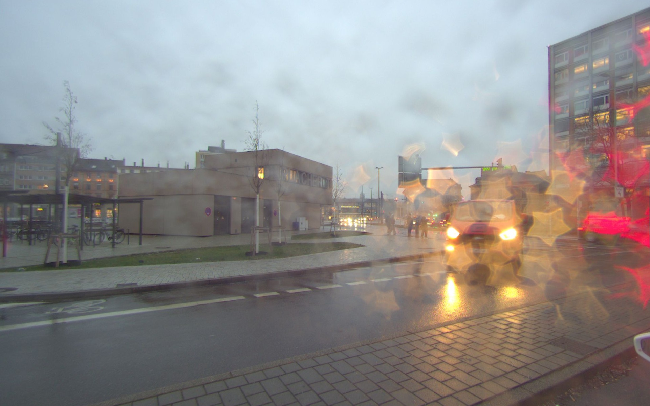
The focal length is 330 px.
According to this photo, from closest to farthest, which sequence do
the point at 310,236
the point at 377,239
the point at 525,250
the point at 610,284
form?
the point at 610,284 → the point at 525,250 → the point at 377,239 → the point at 310,236

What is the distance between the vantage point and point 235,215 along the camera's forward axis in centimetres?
2601

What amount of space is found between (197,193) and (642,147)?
2268 cm

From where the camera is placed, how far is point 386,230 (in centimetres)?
2844

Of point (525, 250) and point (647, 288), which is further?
point (525, 250)

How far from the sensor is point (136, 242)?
1828cm

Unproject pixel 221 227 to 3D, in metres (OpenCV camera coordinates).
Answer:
(-7.95, 1.59, 25.01)

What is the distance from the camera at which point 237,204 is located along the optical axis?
26181 mm

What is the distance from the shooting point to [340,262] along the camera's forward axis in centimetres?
980

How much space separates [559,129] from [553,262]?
7832 centimetres

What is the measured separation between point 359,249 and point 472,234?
17.3 ft

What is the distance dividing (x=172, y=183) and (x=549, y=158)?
77.8m

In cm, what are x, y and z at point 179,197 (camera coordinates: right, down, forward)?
(-1053, -59, 2378)

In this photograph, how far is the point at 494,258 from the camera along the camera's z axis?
9.13 m

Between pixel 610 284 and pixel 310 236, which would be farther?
pixel 310 236

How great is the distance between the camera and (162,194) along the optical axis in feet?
80.4

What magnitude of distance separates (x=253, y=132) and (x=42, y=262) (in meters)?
8.22

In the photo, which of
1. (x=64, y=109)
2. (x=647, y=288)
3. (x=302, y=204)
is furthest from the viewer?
(x=302, y=204)

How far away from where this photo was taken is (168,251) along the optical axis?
15712 mm

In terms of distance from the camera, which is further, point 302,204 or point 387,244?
point 302,204

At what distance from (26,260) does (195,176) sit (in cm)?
1192

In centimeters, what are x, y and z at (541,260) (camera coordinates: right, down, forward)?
(578, 142, 898)

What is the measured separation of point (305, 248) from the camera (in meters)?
15.4
